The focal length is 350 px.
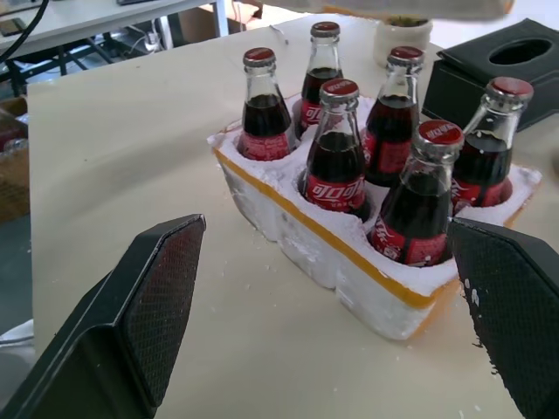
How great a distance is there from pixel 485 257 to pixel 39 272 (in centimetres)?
43.3

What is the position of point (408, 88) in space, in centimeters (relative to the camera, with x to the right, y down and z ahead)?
(10.9, -9.8, 27.9)

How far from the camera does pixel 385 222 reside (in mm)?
236

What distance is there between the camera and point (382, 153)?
304 mm

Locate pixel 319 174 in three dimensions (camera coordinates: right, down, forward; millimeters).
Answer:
(34, -27, 266)

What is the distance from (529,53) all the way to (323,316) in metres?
0.514

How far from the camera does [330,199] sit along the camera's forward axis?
0.272 meters

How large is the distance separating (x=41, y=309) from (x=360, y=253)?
324 mm

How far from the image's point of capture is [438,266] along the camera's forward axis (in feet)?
0.758

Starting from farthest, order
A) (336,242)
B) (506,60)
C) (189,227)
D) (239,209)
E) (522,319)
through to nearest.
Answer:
(506,60) > (239,209) > (336,242) > (189,227) > (522,319)

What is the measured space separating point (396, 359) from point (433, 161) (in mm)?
172

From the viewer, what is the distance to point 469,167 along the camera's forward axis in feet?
0.835

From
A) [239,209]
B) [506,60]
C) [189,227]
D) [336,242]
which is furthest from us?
[506,60]

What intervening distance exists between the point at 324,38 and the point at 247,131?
0.372ft

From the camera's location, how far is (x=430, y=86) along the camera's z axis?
0.508m

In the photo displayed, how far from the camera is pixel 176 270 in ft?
0.260

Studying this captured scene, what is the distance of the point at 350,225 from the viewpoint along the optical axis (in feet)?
0.837

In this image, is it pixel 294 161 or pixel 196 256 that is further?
pixel 294 161

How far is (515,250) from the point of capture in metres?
0.073

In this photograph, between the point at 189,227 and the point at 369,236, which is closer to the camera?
the point at 189,227

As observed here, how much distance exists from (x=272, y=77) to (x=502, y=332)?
27.1 centimetres

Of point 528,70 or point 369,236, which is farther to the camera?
point 528,70

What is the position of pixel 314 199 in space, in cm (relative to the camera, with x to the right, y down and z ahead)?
(3.2, -0.8, 28.0)
